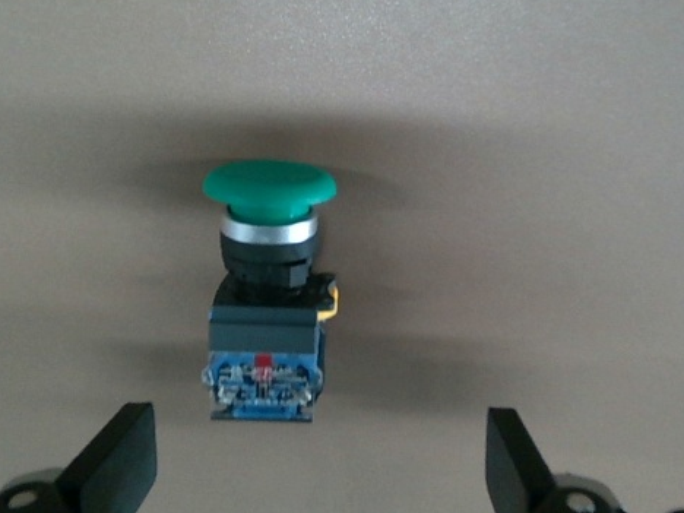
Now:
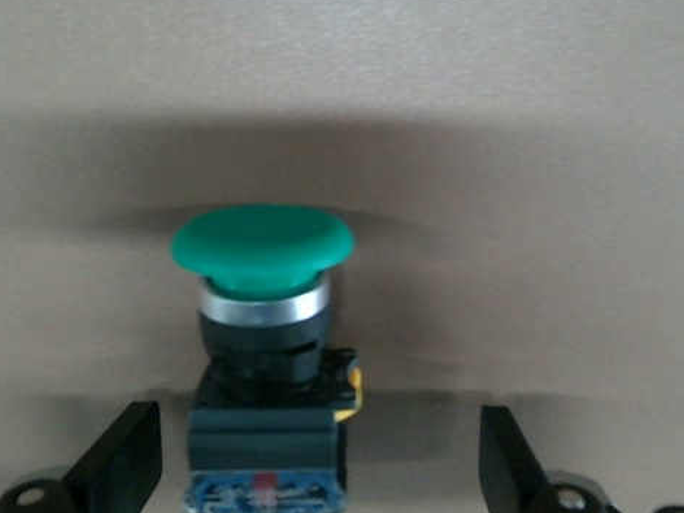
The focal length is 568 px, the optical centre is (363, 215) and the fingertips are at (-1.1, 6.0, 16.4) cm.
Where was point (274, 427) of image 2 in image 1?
[273, 321]
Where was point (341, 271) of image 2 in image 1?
[326, 220]
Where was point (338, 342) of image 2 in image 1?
[321, 269]
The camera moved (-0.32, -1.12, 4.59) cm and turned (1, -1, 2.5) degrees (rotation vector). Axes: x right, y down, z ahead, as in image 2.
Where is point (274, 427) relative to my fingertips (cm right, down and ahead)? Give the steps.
Same point in image 1: (273, 321)
Lens distortion: small
With the camera's turn undone = (273, 321) rotated by (-1, 1, -2.5) degrees = (288, 335)
Shift in y = 335 - 427 = -92 px
Pixels from centre = 335 - 215 = 120 px
Depth = (focal length × move down - pixels from centre × move ahead) / shift = (568 × (-1.12) - 120 × 4.59) / (-92) = (-636.16 - 550.8) / (-92) = -1186.96 / (-92) = 12.9 cm
Right of the camera = (x - centre x) × depth / focal length = (274 - 363) × 12.9 / 568 = -2.0 cm
Down from the camera = (y - centre y) × depth / focal length = (427 - 215) × 12.9 / 568 = 4.8 cm
Offset = (right, down, depth) - fingertips = (-2.0, 4.8, 12.9) - (-1.1, 6.0, 16.4) = (-0.9, -1.2, -3.5) cm
Would the fingertips close on that exact spot? maybe
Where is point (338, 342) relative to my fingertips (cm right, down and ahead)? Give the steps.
Same point in image 1: (321, 269)
Lens distortion: small
With the camera's turn undone = (321, 269) rotated by (-1, 1, -2.5) degrees = (333, 281)
Shift in y = 281 - 342 = -61 px
Pixels from centre = 281 - 215 = 66 px
Depth = (focal length × move down - pixels from centre × move ahead) / shift = (568 × (-1.12) - 66 × 4.59) / (-61) = (-636.16 - 302.94) / (-61) = -939.1 / (-61) = 15.4 cm
Right of the camera = (x - centre x) × depth / focal length = (338 - 363) × 15.4 / 568 = -0.7 cm
Down from the camera = (y - centre y) × depth / focal length = (342 - 215) × 15.4 / 568 = 3.4 cm
Offset = (right, down, depth) - fingertips = (-0.7, 3.4, 15.4) - (-1.1, 6.0, 16.4) = (0.4, -2.6, -1.0) cm
Would the fingertips close on that exact spot? no
